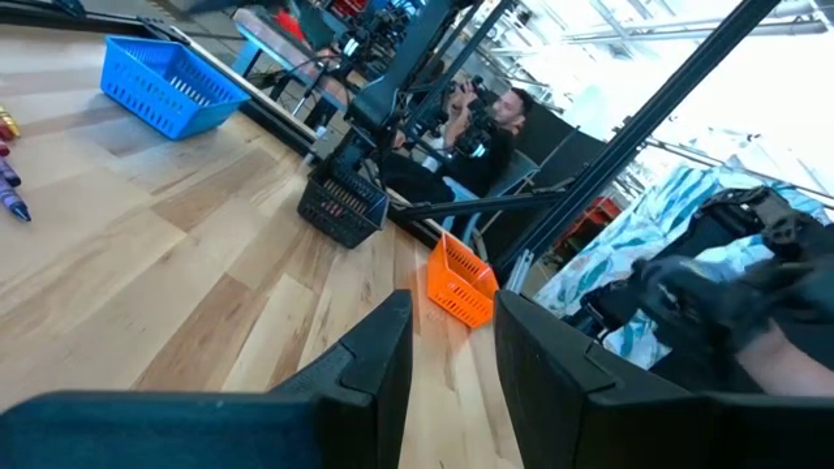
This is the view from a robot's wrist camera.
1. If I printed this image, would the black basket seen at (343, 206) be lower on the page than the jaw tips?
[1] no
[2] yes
1
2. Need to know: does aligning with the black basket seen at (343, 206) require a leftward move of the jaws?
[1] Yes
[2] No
1
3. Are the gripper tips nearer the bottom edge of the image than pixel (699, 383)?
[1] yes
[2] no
2
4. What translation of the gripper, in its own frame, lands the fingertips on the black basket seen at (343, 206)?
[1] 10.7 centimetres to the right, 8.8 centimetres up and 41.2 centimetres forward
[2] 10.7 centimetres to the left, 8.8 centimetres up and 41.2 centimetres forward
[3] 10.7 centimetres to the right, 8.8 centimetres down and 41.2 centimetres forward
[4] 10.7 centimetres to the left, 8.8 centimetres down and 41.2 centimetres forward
4
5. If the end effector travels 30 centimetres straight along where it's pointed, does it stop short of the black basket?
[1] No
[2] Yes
2
